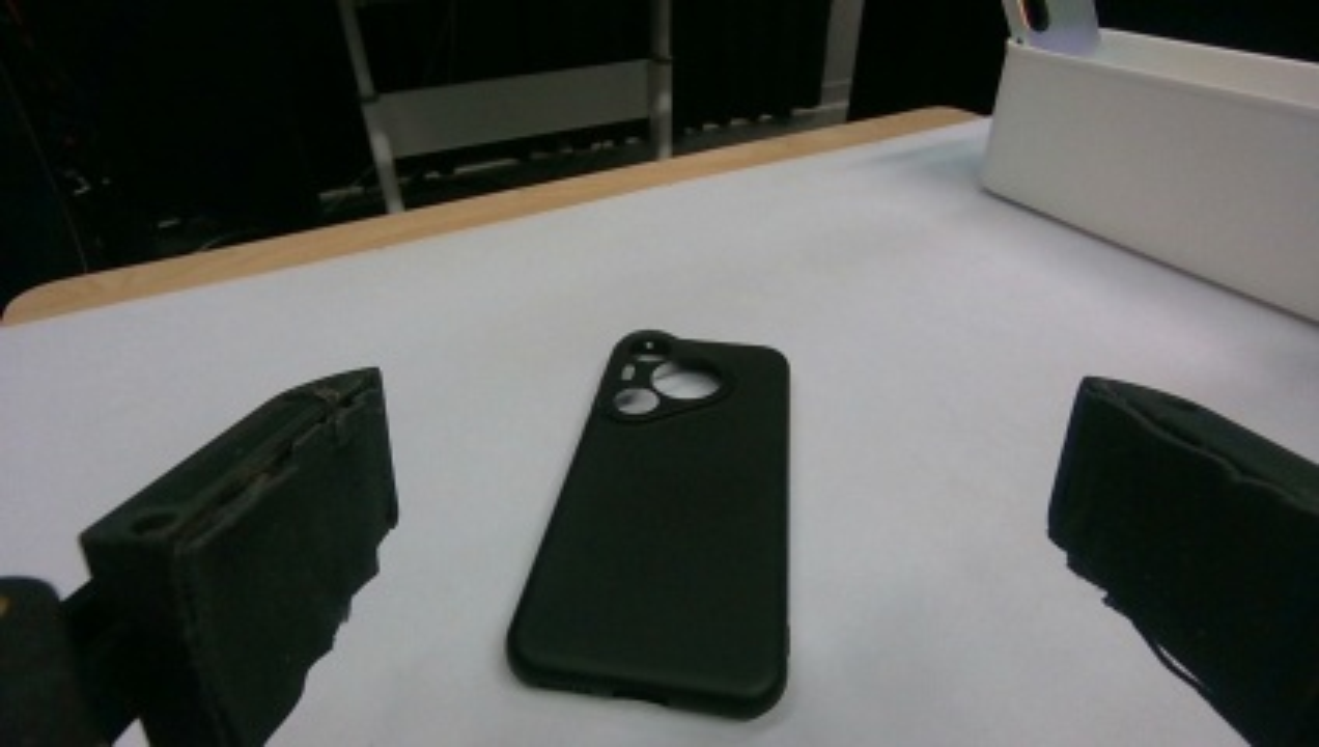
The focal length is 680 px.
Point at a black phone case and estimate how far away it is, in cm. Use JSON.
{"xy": [651, 608], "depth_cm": 19.2}
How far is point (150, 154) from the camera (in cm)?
159.0
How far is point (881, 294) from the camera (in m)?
0.357
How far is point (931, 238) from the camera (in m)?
0.413
